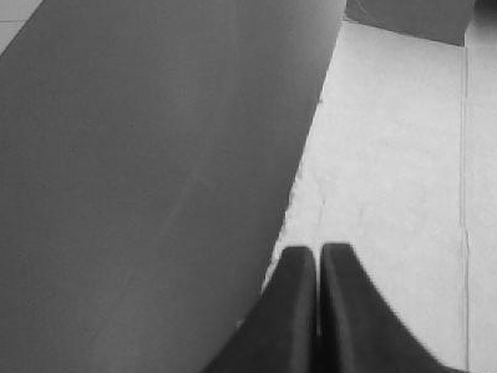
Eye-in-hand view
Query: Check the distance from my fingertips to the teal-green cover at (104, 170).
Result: I estimate 30.7 centimetres.
